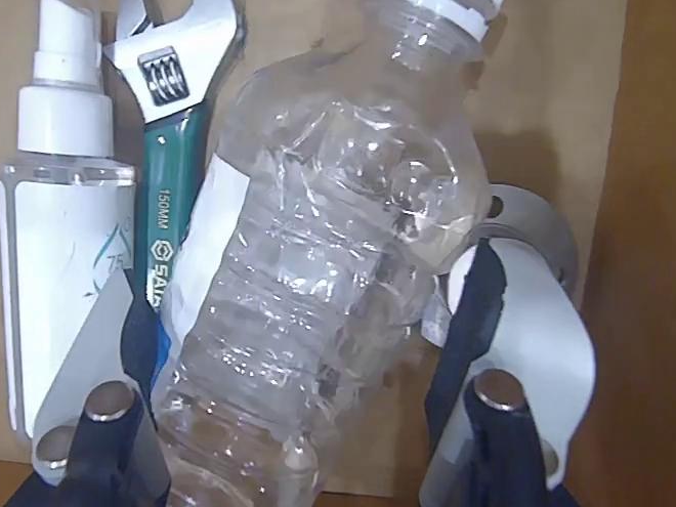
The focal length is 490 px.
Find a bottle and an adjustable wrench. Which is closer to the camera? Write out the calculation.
Bottle: pixel (343, 191), depth ≈ 9.6 cm
Adjustable wrench: pixel (170, 67), depth ≈ 15.2 cm
Comparison: 9.6 < 15.2
Answer: bottle
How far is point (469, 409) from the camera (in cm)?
8.3
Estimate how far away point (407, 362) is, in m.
0.172
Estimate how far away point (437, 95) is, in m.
0.105
